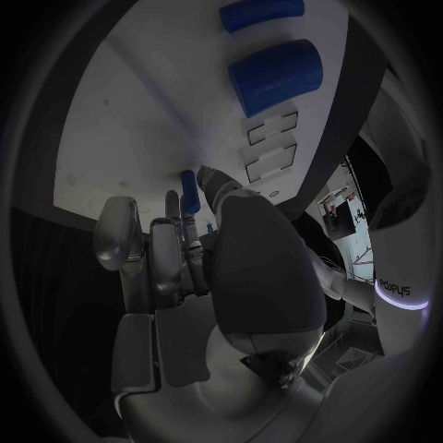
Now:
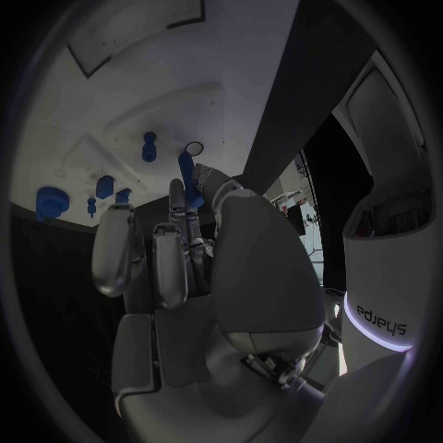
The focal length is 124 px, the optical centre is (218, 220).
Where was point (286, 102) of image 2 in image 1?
[320, 160]
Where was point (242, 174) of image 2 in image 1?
[296, 196]
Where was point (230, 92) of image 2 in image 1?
[293, 168]
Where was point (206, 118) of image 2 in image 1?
[282, 181]
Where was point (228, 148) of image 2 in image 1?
[289, 187]
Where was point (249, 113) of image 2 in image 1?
[301, 172]
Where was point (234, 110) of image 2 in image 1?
[294, 173]
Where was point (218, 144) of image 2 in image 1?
[285, 188]
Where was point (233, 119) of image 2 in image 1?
[293, 176]
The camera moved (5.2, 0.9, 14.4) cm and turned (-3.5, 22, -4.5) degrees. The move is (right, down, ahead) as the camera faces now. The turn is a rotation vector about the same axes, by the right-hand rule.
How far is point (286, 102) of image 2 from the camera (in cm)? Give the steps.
Match in image 1: (320, 160)
Lens distortion: too large to triangulate
Estimated depth: about 10.4 cm
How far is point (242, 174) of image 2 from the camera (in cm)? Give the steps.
Match in image 1: (296, 196)
Lens distortion: too large to triangulate
Estimated depth: about 25.0 cm
